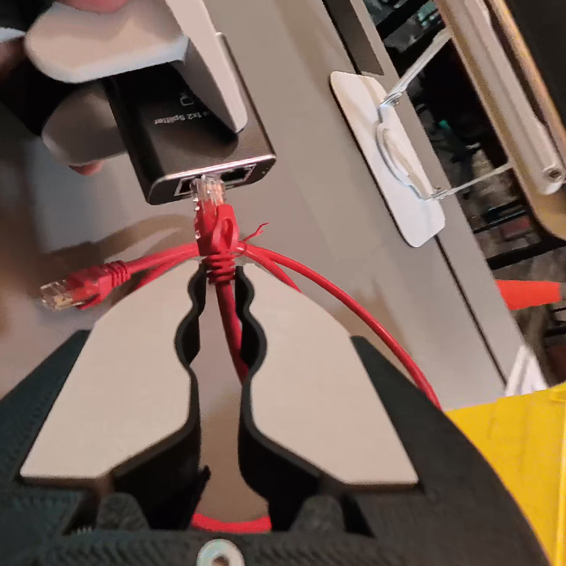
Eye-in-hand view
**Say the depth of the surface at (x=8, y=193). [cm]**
Depth: 16.1 centimeters.

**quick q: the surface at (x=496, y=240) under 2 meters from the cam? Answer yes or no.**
No.

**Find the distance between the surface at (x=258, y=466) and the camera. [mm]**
Approximately 73 millimeters.

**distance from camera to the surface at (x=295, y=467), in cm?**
The depth is 6.8 centimeters.

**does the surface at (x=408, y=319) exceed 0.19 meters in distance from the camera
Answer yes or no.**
Yes.

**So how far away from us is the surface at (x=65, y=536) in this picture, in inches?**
Around 1.9 inches.

